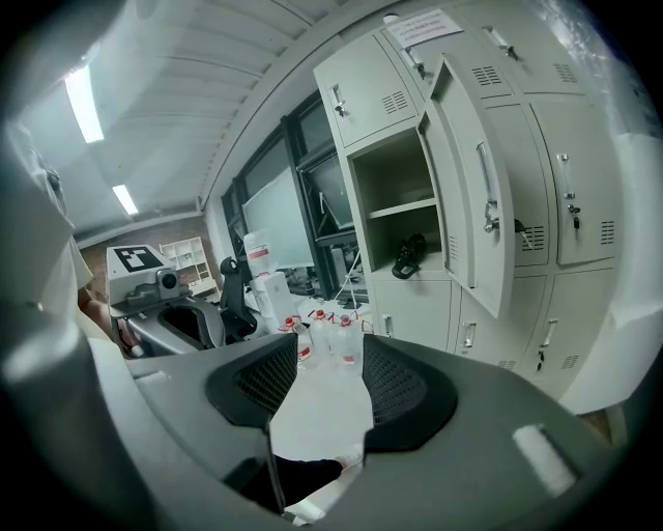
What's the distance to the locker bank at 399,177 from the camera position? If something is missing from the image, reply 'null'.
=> 0.7 metres
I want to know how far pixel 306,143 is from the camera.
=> 1.6 metres
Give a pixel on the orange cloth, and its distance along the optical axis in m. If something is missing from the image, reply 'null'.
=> null
